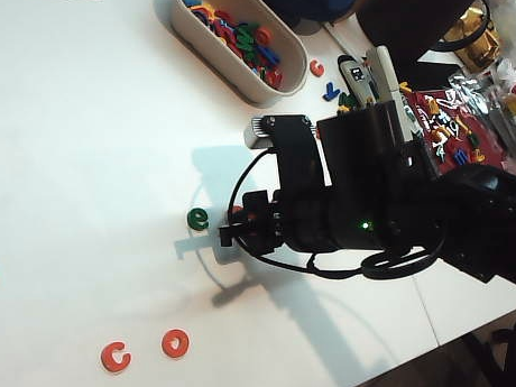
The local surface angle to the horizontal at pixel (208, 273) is 0 degrees.
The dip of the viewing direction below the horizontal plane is 48 degrees.
